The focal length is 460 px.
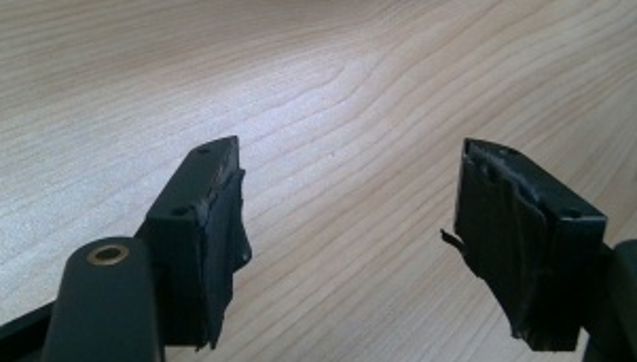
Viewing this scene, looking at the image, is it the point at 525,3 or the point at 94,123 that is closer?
the point at 94,123

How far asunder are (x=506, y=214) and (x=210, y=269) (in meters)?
0.053

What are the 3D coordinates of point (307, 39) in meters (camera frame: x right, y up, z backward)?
(-0.005, 0.061, -0.194)

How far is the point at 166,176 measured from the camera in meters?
0.150

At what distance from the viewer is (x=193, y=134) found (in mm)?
159

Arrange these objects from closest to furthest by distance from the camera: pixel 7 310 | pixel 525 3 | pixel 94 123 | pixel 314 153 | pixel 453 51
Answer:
pixel 7 310 → pixel 94 123 → pixel 314 153 → pixel 453 51 → pixel 525 3

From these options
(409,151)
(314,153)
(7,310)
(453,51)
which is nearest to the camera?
(7,310)

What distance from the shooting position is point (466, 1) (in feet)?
0.823

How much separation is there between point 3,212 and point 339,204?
109 millimetres

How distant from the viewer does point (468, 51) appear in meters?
0.238

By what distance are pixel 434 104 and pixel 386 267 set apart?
8.4cm

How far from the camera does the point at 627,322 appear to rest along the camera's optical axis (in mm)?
63

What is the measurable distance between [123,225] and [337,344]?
8.0 cm

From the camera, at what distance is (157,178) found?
5.84 inches

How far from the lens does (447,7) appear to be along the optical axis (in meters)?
0.242

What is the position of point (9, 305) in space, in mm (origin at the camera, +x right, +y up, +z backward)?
(-83, -34, -121)

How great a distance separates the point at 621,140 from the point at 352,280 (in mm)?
203

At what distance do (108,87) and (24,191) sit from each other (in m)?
0.043

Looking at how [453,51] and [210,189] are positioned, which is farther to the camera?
[453,51]

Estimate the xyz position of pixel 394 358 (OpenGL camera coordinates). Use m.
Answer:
(0.027, -0.063, -0.165)

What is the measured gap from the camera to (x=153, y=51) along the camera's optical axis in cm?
16.2

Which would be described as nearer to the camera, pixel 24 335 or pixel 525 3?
pixel 24 335

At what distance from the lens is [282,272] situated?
0.157 metres
